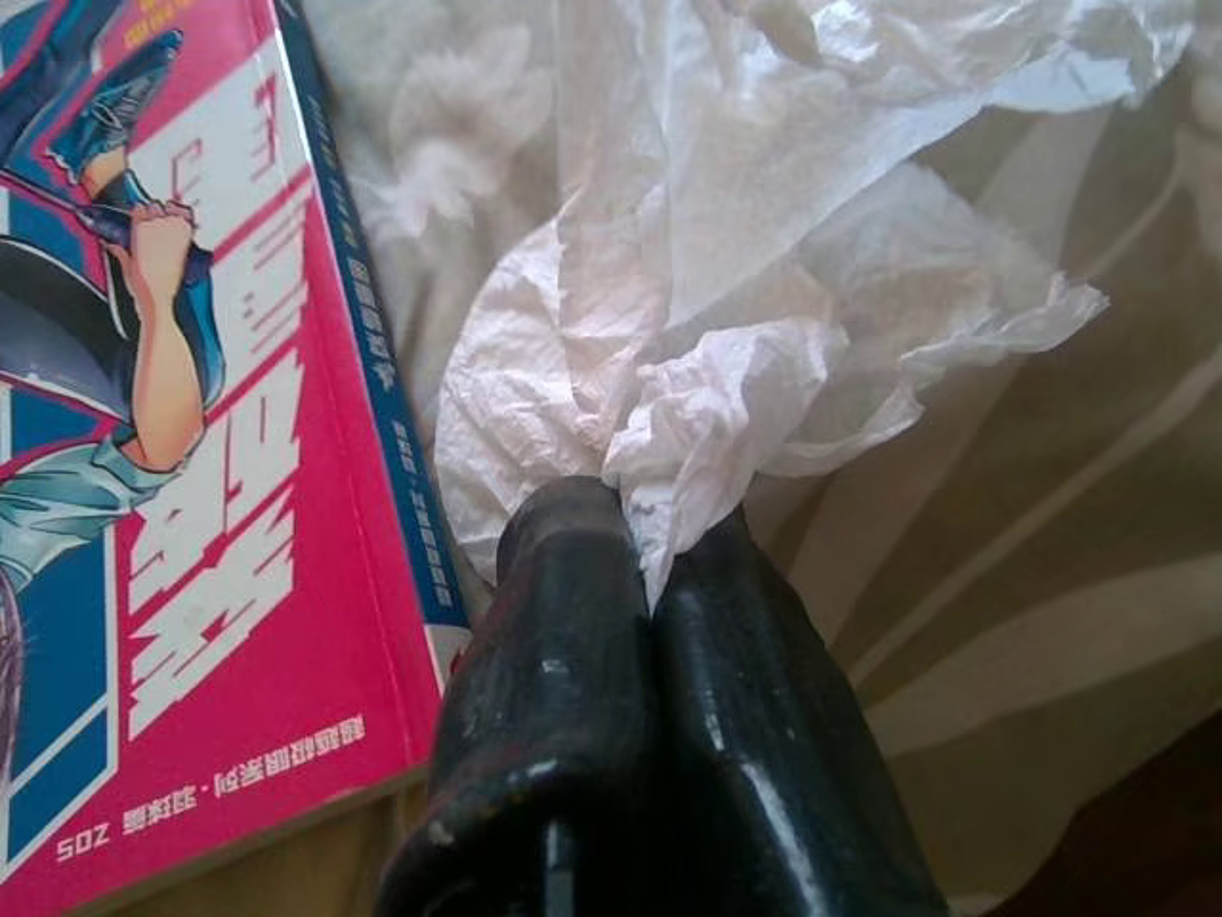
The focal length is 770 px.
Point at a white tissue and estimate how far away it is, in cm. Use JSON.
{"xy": [745, 291], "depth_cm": 9.4}
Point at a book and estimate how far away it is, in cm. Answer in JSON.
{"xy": [235, 625], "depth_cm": 11.2}
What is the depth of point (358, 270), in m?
0.131
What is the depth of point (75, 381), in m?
0.139
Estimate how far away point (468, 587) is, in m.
0.110
